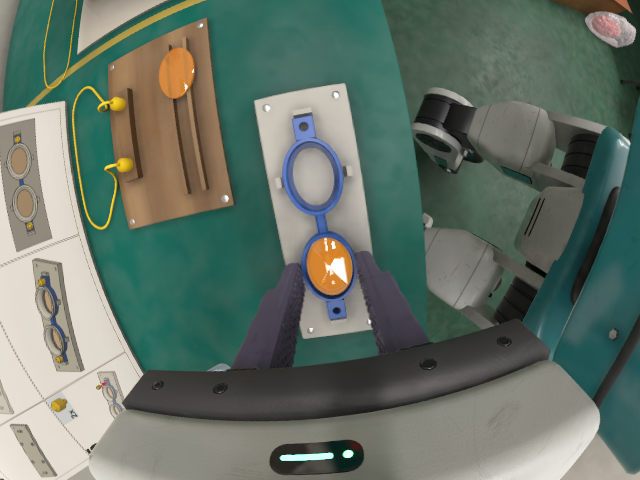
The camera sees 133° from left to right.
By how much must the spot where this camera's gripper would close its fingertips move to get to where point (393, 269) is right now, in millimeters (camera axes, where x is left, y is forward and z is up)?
(-57, 29, -2)

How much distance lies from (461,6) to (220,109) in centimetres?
120.3

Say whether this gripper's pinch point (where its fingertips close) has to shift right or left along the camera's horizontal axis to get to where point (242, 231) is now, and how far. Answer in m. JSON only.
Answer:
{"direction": "left", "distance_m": 0.074}

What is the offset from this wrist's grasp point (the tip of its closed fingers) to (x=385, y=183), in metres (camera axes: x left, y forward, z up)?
(-0.046, 0.010, 0.070)

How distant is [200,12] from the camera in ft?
0.583

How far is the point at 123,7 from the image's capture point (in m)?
0.166

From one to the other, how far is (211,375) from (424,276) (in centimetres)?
20.7

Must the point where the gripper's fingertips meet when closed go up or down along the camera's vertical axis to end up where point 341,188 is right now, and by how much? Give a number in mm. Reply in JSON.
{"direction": "up", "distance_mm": 61}

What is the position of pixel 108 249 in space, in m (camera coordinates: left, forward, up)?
(0.231, 0.240, -0.010)

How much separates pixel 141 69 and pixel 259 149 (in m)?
0.151

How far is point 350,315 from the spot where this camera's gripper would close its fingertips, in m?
0.054

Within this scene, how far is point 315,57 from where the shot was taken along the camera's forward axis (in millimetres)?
191

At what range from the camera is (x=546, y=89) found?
80.2cm

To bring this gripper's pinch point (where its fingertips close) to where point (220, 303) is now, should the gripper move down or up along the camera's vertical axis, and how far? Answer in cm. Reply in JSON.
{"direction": "down", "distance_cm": 3.7}

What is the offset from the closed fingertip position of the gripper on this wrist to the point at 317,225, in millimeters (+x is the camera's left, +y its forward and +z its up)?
(9, 2, 35)

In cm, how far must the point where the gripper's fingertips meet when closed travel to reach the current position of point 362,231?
4.1

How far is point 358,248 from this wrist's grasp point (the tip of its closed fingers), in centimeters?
3.2

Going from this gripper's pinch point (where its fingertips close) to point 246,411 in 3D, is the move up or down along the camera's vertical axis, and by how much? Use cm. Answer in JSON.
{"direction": "down", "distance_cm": 1.9}

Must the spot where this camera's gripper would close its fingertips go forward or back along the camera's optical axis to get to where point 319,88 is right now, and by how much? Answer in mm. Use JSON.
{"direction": "back", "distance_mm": 19}

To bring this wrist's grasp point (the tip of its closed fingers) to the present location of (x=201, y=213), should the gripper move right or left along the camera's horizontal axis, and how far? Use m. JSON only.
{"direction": "left", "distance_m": 0.112}
